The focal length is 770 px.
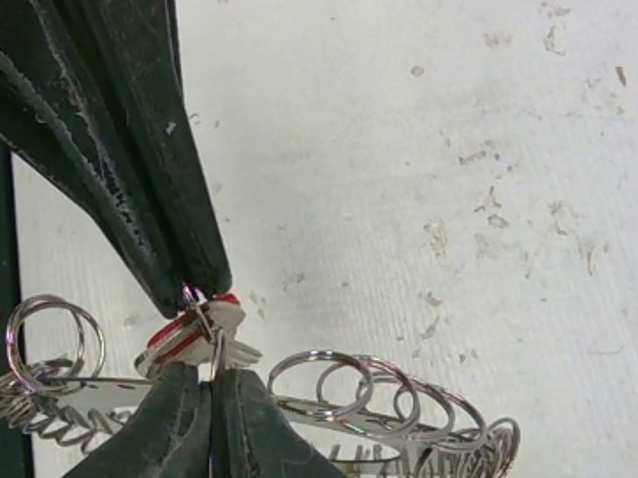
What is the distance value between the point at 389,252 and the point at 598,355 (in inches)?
4.48

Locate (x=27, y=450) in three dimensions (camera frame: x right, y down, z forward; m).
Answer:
(-0.150, 0.109, 0.372)

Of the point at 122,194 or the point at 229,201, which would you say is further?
the point at 229,201

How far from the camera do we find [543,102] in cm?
44.3

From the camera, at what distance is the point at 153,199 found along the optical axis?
0.129 m

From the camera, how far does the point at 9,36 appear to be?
0.368ft

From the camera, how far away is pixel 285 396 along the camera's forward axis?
38.0 centimetres

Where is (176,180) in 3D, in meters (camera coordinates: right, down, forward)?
(-0.024, -0.010, 0.127)

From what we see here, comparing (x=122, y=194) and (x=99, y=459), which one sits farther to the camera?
(x=122, y=194)

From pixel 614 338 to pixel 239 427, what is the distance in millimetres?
327

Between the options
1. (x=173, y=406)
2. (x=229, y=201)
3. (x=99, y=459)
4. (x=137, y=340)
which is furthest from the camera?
(x=229, y=201)

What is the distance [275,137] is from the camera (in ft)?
1.431

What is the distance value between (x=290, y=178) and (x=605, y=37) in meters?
0.195

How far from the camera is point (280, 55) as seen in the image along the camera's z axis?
45.6 centimetres

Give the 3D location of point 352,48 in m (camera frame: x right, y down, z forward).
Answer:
(0.018, -0.110, 0.457)

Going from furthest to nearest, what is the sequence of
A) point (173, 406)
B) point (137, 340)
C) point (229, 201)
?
1. point (229, 201)
2. point (137, 340)
3. point (173, 406)

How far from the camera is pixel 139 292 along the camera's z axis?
0.402 m

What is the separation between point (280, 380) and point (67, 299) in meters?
0.124

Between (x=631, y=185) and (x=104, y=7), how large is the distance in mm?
364

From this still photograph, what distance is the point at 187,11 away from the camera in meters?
0.469

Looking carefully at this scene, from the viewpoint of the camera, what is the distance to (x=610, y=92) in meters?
0.445
